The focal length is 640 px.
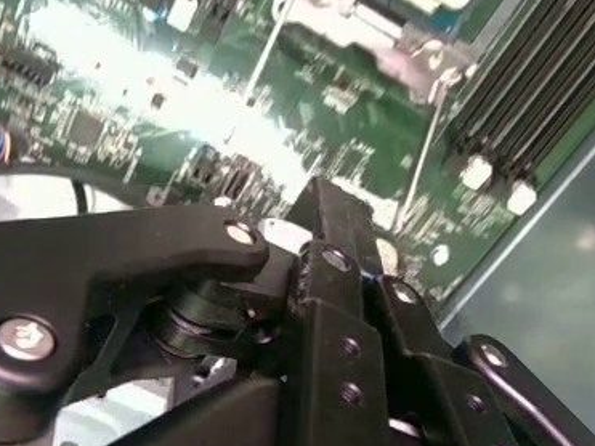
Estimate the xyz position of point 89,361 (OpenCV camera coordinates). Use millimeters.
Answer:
(-31, 21, 93)

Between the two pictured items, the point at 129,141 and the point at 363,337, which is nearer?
the point at 363,337

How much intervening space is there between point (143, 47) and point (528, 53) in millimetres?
135

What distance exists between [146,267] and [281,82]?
0.490 feet

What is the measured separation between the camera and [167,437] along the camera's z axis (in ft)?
0.23

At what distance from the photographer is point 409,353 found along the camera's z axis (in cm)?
10.9

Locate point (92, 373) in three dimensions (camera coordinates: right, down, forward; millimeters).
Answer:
(-31, 23, 95)

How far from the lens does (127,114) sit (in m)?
0.24

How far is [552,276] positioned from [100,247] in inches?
6.97

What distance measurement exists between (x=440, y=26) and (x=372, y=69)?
2.7 cm

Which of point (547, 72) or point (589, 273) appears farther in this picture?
point (547, 72)

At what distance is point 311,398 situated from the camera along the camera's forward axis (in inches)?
3.11

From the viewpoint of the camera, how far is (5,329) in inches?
2.75

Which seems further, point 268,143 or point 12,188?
point 12,188

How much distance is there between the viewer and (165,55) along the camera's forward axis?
0.23 metres

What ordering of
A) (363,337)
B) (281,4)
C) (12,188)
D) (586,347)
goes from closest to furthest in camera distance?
(363,337), (586,347), (281,4), (12,188)

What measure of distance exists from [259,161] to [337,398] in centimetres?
17.2

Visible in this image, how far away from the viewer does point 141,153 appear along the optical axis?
0.802ft

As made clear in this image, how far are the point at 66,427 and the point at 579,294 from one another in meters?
0.17

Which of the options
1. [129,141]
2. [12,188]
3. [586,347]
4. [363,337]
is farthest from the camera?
[12,188]

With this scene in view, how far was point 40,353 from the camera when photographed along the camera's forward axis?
0.07 metres

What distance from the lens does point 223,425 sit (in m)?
0.08

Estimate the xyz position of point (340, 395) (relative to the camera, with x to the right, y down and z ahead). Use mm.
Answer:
(6, 23, 83)
